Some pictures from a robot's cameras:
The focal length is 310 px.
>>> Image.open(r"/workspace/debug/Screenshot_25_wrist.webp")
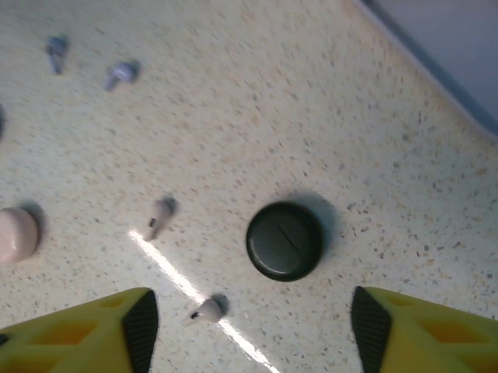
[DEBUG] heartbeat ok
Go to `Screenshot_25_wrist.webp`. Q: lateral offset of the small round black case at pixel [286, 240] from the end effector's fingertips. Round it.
2 cm right
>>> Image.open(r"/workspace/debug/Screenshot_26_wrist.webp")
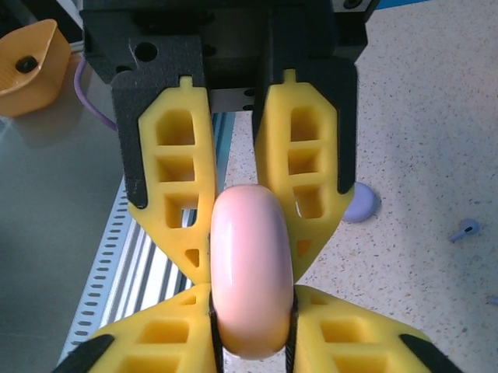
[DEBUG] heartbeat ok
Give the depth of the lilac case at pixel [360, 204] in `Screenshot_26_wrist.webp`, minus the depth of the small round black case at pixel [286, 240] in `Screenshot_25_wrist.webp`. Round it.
16 cm
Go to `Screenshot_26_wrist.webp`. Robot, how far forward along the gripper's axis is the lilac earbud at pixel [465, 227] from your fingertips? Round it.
roughly 19 cm
